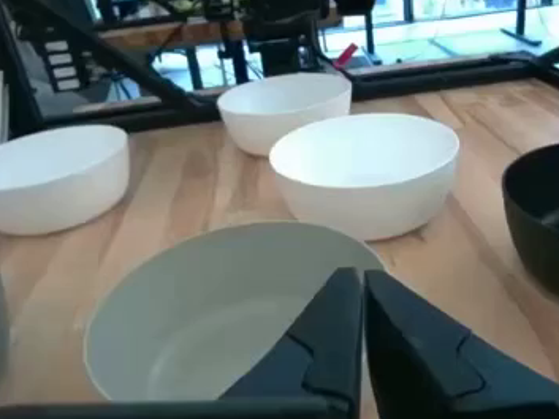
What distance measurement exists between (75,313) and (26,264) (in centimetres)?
10.5

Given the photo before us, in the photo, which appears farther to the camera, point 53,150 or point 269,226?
point 53,150

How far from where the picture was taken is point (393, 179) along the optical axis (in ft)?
1.614

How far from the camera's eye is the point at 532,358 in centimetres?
27.7

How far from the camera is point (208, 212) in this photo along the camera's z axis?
0.492 metres

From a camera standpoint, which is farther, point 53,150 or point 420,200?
point 53,150

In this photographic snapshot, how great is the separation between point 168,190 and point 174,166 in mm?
60

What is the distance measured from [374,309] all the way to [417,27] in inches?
190.67

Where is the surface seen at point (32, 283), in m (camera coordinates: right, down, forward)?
(-0.196, 0.059, 0.427)

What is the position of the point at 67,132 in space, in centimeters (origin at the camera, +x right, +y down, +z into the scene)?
(-23.2, -8.6, 58.6)

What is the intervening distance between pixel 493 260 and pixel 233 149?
1.179 ft

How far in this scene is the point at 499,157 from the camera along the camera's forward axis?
509mm

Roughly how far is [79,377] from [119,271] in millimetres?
113

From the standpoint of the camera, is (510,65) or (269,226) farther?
(510,65)

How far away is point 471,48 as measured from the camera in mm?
3837

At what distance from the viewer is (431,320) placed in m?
0.080

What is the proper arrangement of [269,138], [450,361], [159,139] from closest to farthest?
[450,361]
[269,138]
[159,139]

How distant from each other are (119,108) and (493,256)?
24.08 inches

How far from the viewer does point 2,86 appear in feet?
2.294

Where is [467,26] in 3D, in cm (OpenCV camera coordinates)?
(168.6, -164.2, 442.5)

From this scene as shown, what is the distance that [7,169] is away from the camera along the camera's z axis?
553 millimetres

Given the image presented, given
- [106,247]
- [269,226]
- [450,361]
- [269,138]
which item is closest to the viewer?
[450,361]

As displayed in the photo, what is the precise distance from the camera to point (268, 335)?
327mm
